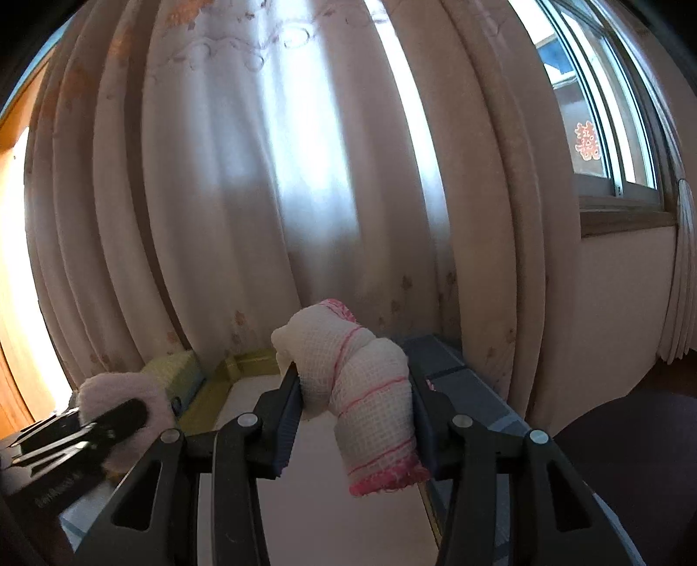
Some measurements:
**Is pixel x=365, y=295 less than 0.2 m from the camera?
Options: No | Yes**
No

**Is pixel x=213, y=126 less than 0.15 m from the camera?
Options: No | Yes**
No

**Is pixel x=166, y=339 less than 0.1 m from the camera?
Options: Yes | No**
No

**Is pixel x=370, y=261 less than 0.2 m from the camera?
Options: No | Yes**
No

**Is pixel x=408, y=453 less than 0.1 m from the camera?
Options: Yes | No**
Yes

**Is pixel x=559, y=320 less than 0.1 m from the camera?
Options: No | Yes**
No

